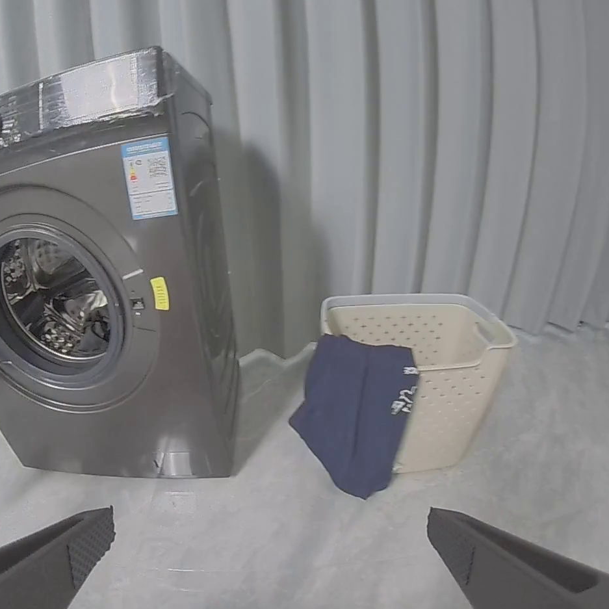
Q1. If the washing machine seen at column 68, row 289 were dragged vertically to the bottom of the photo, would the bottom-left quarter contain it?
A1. Yes

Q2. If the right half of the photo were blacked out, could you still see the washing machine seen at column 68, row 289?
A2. Yes

